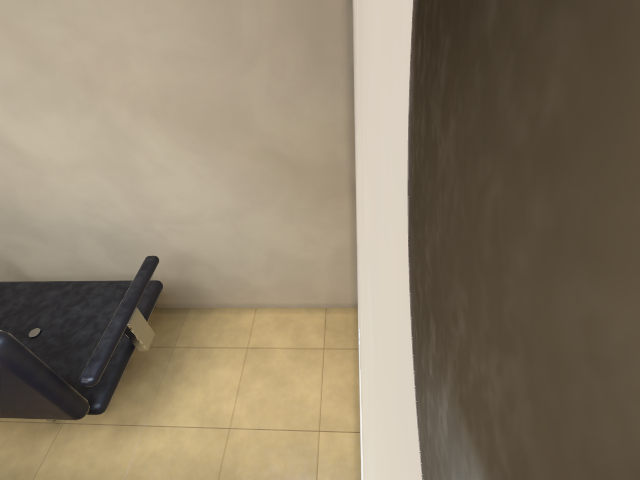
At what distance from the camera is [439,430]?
2.046 ft

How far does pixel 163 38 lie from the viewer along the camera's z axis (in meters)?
1.337

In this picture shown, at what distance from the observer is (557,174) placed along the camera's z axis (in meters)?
0.246

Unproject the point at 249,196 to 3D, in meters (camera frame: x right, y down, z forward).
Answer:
(-0.339, -0.209, 1.802)

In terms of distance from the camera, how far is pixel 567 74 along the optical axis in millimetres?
233

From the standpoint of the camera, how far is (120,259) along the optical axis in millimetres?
2170

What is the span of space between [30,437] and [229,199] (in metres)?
1.607

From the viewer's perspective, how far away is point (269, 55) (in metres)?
1.356

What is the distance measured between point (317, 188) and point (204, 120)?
566 millimetres

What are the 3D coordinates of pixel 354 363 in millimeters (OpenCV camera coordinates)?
(192, 687, 2083)

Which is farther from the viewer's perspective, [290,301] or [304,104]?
[290,301]

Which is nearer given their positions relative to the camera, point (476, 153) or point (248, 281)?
point (476, 153)

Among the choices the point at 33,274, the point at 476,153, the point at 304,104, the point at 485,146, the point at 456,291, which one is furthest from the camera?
the point at 33,274

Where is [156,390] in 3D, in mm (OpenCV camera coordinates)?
(-899, 828, 2059)

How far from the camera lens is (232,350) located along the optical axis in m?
2.204

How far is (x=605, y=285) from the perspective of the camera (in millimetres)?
201

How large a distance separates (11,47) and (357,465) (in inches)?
87.08

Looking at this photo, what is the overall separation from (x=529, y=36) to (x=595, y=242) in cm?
17.1

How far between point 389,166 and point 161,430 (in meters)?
2.259

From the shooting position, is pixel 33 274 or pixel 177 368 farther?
pixel 33 274

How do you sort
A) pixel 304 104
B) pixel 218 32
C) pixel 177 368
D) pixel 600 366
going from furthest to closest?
pixel 177 368, pixel 304 104, pixel 218 32, pixel 600 366

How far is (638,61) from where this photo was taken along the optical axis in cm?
17.5

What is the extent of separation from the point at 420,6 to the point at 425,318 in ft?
1.989
